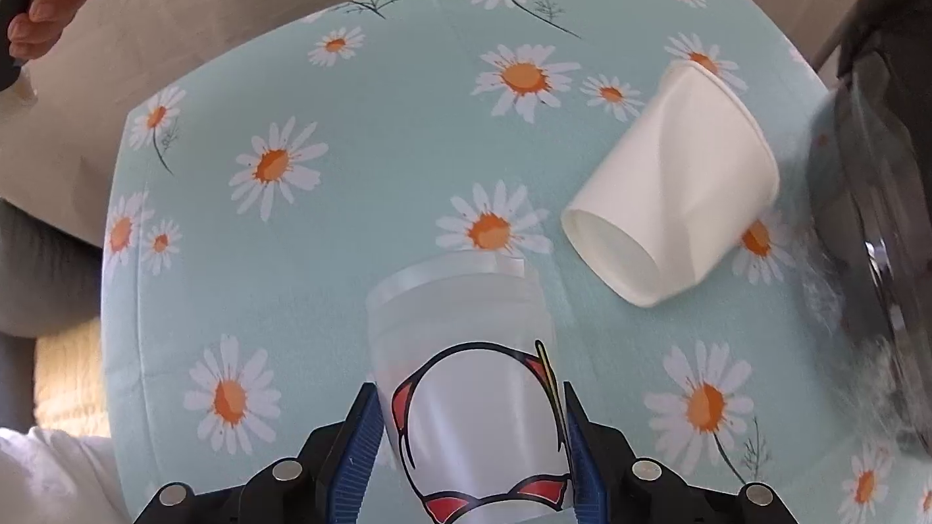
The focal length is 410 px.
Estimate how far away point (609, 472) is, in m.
0.07
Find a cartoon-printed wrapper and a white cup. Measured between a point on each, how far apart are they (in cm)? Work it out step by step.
Cartoon-printed wrapper: pixel (460, 328), depth ≈ 9.2 cm
White cup: pixel (690, 174), depth ≈ 13.5 cm
Offset in the image plane ≈ 10.5 cm
Depth offset = 13.5 − 9.2 = 4.3 cm
Straight-line distance = √(offset in the image plane² + depth offset²) = √(10.5² + 4.3²) = 11.3 cm
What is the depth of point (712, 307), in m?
0.17
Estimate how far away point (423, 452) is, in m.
0.08
